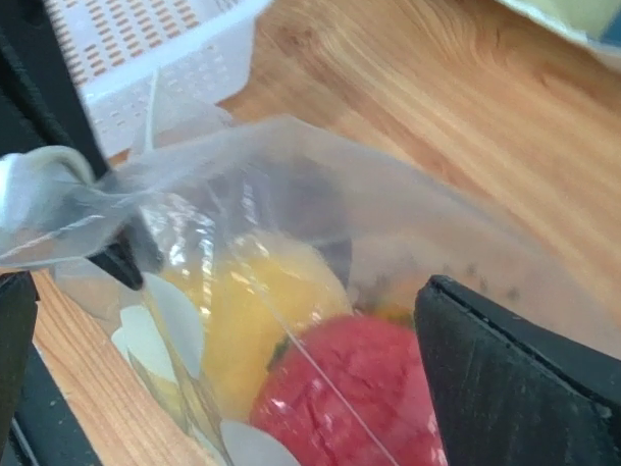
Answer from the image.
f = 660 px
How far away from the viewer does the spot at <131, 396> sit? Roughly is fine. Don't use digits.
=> thirty-eight centimetres
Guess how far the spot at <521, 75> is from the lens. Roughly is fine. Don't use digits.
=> forty-three centimetres
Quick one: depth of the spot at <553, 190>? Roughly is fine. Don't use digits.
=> forty centimetres
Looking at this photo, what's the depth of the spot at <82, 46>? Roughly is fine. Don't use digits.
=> fifty centimetres
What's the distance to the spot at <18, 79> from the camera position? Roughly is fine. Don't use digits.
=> fourteen centimetres
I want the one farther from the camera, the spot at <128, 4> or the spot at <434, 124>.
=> the spot at <128, 4>
